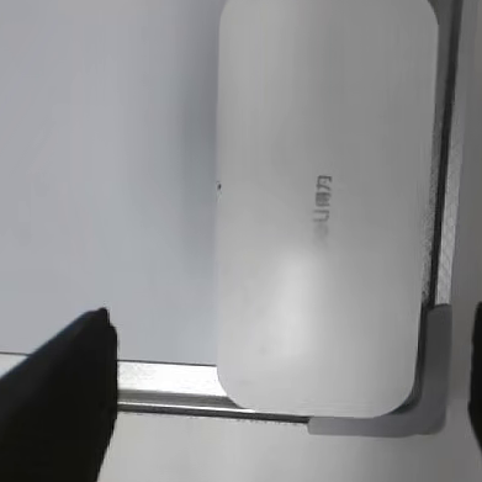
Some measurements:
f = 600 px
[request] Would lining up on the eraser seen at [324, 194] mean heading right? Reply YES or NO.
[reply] YES
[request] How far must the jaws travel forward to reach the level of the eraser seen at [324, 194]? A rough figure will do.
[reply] Something like 7cm.
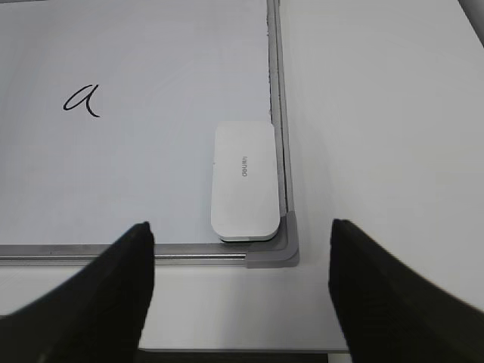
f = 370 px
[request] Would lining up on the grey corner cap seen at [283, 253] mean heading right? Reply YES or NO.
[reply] YES
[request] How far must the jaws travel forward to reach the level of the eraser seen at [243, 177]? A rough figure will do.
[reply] Something like 21cm.
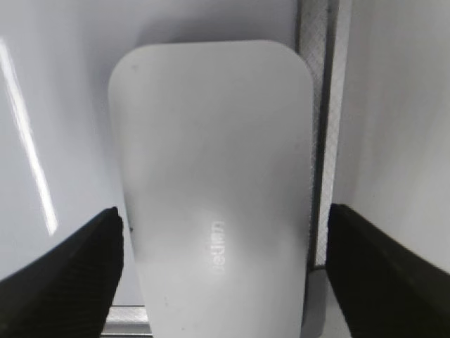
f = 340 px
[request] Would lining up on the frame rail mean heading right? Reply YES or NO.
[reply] YES
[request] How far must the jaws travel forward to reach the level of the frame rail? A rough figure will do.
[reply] Something like 3cm.
